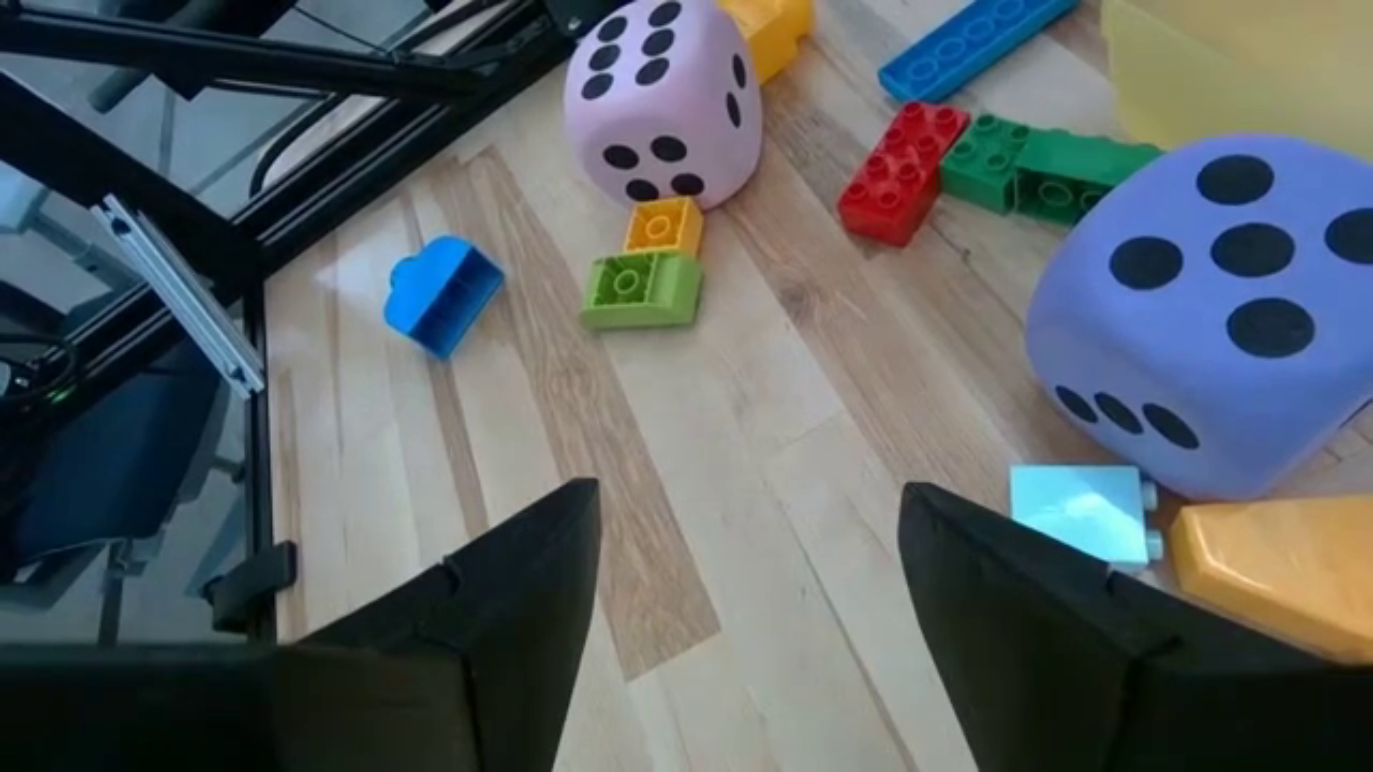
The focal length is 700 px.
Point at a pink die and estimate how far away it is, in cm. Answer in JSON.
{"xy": [659, 97], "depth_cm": 30.8}
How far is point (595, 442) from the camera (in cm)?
33.9
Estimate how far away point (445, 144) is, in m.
0.51
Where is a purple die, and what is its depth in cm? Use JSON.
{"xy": [1198, 342], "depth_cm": 17.6}
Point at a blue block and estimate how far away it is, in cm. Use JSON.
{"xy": [445, 279], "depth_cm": 39.1}
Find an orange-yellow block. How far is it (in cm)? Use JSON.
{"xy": [666, 224], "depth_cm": 35.6}
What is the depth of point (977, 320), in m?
0.29
